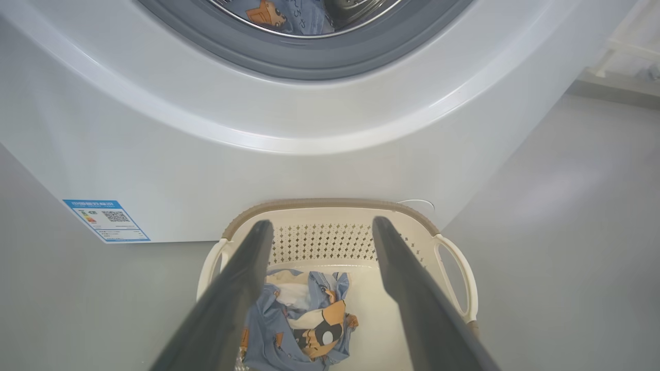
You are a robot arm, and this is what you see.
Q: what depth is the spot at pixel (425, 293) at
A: about 70 millimetres
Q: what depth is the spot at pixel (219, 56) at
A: about 221 millimetres
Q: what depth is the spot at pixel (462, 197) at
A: about 406 millimetres
